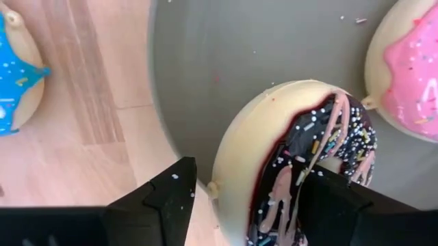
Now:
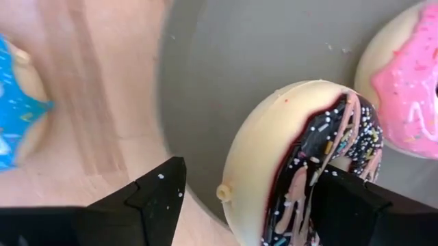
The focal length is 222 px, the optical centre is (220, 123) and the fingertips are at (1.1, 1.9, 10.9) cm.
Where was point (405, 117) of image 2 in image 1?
[419, 96]
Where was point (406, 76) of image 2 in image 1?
[425, 49]
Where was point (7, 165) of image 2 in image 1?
[5, 131]
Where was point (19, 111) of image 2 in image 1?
[13, 75]
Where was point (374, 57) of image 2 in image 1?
[390, 27]
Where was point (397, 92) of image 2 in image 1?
[413, 67]
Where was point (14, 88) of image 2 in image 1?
[7, 51]
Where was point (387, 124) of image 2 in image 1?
[397, 104]
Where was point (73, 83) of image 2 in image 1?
[69, 50]
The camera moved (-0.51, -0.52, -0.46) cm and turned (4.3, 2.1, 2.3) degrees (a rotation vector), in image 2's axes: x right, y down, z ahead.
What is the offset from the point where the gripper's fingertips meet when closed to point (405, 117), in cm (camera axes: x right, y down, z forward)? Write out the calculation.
In image 1: (419, 96)
Lens distortion: small
Without the rotation = (419, 96) rotated by (-4.3, -2.1, -2.3) degrees = (403, 106)
Disparity in y = 106 − 117 = -11 px
Pixels from centre = 106 − 123 = -17 px
Depth = (focal length × move down − pixels from centre × move ahead) ÷ disparity = (222 × (-0.52) − (-17) × (-0.46)) ÷ (-11) = (-115.44 − 7.82) ÷ (-11) = -123.26 ÷ (-11) = 11.2 cm
Right of the camera ≈ 9.5 cm
Down from the camera ≈ -0.3 cm
Offset = (right, down, depth) − fingertips = (9.5, -0.3, 11.2) − (1.1, 1.9, 10.9) = (8.4, -2.2, 0.3) cm
Between the fingers? no
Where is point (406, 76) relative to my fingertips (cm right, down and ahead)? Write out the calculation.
In image 1: (425, 49)
Lens distortion: small
Without the rotation = (425, 49) rotated by (-4.3, -2.1, -2.3) degrees = (403, 62)
Disparity in y = 62 − 76 = -14 px
Pixels from centre = 62 − 123 = -61 px
Depth = (focal length × move down − pixels from centre × move ahead) ÷ disparity = (222 × (-0.52) − (-61) × (-0.46)) ÷ (-14) = (-115.44 − 28.06) ÷ (-14) = -143.5 ÷ (-14) = 10.2 cm
Right of the camera ≈ 8.7 cm
Down from the camera ≈ -2.2 cm
Offset = (right, down, depth) − fingertips = (8.7, -2.2, 10.2) − (1.1, 1.9, 10.9) = (7.6, -4.1, -0.7) cm
Between the fingers? no
